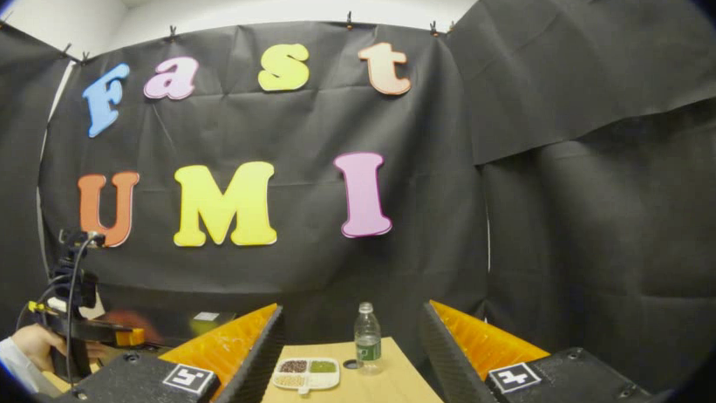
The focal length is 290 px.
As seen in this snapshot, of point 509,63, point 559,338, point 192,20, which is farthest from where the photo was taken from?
point 192,20

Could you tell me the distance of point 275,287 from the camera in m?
0.82

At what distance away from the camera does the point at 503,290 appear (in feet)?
2.63

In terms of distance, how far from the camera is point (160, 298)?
2.372ft

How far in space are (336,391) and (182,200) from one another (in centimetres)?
80.8

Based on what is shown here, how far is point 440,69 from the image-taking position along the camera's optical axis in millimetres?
1049

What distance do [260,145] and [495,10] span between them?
104.7 centimetres

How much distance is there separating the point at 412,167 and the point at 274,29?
924 millimetres

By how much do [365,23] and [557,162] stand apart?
3.508 feet

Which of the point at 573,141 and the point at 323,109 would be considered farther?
the point at 323,109

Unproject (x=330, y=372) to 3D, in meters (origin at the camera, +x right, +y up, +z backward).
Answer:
(-0.064, -0.480, -0.566)

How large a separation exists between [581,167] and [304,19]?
4.180 feet

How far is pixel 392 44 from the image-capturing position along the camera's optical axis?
1.06 metres

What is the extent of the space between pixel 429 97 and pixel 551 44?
0.56 m

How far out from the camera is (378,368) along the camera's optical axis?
0.57m

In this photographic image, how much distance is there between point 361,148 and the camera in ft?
3.13

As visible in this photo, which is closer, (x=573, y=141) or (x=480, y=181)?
(x=573, y=141)

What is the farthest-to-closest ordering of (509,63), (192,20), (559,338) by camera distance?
1. (192,20)
2. (509,63)
3. (559,338)

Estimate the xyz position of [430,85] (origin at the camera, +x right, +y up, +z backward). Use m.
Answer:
(0.298, 0.534, -1.020)

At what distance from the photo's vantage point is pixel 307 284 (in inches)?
33.15

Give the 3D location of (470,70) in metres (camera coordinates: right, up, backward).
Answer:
(0.456, 0.592, -0.940)

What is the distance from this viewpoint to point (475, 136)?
3.155ft

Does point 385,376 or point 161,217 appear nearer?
point 385,376
